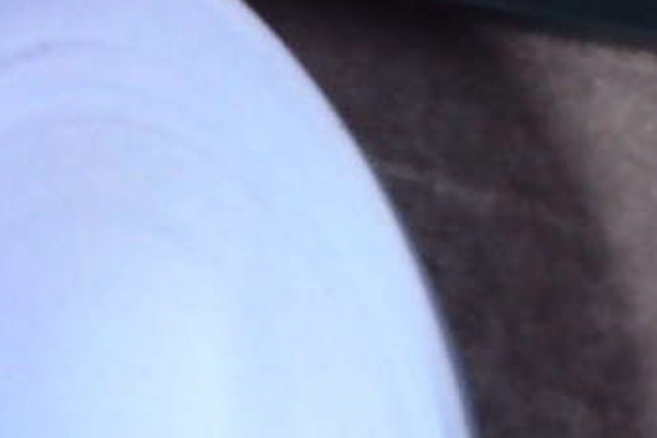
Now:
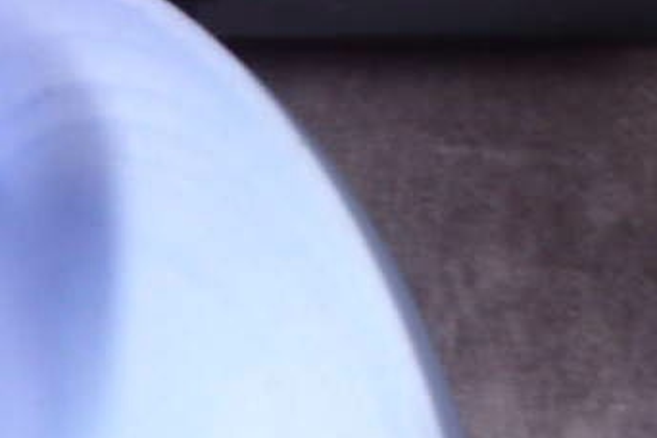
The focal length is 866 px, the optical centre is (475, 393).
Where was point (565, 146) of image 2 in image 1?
[569, 201]
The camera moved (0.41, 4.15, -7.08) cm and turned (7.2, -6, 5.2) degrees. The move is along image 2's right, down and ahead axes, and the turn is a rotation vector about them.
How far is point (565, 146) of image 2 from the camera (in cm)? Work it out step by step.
Match in image 1: (569, 201)
Lens distortion: small
With the camera's turn undone = (569, 201) rotated by (-7.2, 6, -5.2) degrees = (646, 299)
Parallax in y = 299 - 146 = 153 px
Pixels from centre = 299 - 393 = -94 px
Depth = (focal length * move down - pixels from centre * move ahead) / parallax = (866 * 4.15 - (-94) * (-7.08)) / 153 = (3593.9 - 665.52) / 153 = 2928.38 / 153 = 19.1 cm
